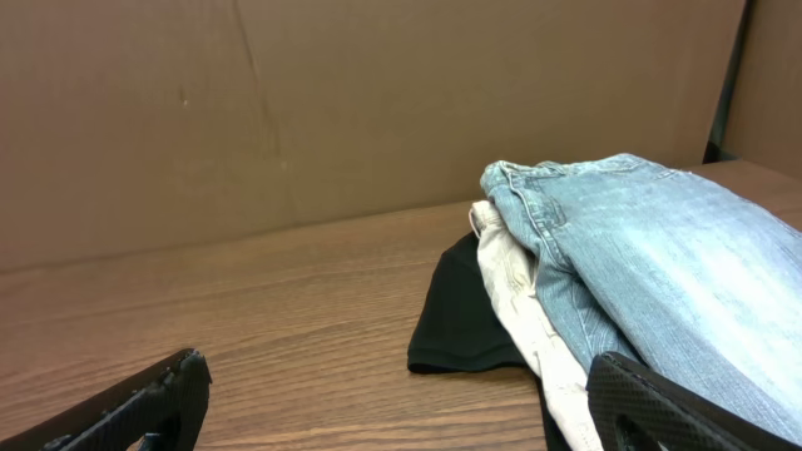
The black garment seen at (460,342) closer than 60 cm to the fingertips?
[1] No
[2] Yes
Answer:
[2] Yes
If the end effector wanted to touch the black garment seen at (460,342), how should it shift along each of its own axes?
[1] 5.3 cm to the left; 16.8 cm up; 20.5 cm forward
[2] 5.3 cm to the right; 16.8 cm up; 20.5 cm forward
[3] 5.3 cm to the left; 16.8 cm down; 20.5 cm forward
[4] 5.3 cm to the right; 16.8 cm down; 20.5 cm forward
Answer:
[4] 5.3 cm to the right; 16.8 cm down; 20.5 cm forward
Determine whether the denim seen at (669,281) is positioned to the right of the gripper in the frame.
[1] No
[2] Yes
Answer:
[2] Yes
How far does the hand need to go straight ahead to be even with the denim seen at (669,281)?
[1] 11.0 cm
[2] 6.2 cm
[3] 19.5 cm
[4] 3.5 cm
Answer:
[3] 19.5 cm
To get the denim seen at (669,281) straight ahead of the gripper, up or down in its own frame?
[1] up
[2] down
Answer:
[2] down
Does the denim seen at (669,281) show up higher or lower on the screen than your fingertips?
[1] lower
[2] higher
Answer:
[2] higher
